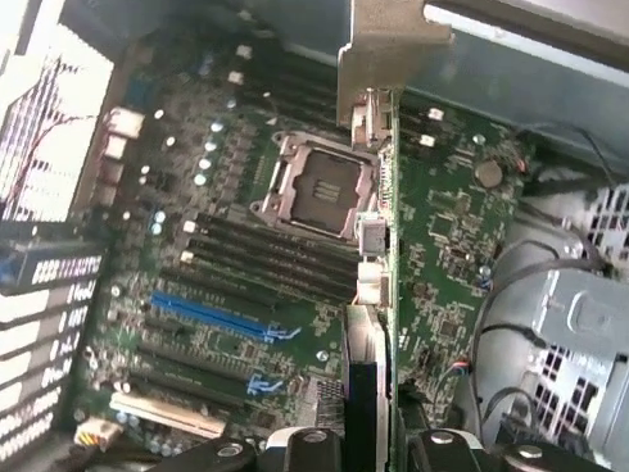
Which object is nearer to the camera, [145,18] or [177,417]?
[145,18]

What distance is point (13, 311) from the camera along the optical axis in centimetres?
29.3

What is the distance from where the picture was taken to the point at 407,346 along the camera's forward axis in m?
0.385

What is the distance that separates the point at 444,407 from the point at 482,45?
265 millimetres

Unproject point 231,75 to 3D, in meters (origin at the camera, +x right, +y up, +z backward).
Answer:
(-0.059, 0.116, -0.370)

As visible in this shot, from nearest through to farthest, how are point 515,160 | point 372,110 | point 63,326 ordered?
1. point 372,110
2. point 63,326
3. point 515,160

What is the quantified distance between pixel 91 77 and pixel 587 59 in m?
0.290

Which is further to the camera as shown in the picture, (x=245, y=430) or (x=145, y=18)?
(x=245, y=430)

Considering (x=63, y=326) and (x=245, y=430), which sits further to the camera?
(x=245, y=430)

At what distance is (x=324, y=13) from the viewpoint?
303mm

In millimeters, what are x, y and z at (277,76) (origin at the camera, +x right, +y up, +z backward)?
(-27, 120, -384)

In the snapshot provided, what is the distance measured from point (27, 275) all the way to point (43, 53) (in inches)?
4.77

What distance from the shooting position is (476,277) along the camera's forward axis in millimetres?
383

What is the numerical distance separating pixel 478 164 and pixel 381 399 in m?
0.294

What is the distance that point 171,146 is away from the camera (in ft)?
1.278

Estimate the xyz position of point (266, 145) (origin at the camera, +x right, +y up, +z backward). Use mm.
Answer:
(-36, 68, -387)

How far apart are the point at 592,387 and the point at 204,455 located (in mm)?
304

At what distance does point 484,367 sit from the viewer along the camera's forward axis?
39.0 cm

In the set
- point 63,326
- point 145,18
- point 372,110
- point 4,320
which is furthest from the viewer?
point 63,326

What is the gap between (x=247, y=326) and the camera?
0.381 m

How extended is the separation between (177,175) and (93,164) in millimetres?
58

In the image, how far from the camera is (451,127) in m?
0.382

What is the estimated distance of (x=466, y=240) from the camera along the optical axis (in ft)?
1.257
